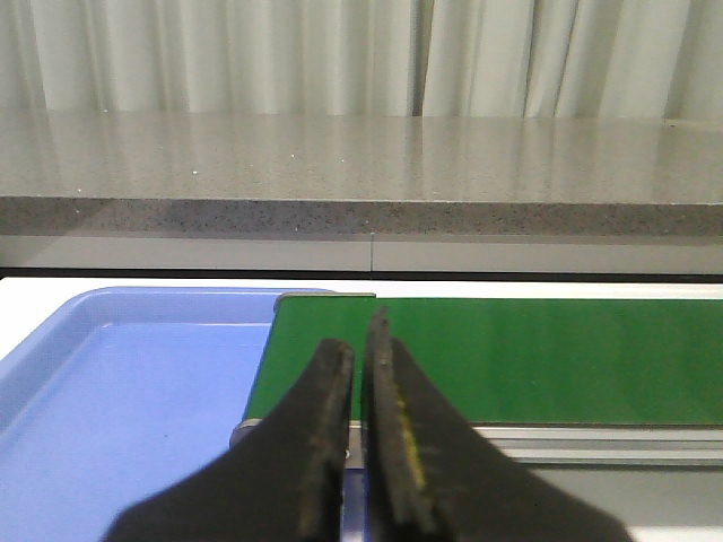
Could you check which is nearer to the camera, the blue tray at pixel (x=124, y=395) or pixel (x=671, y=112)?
Closer: the blue tray at pixel (x=124, y=395)
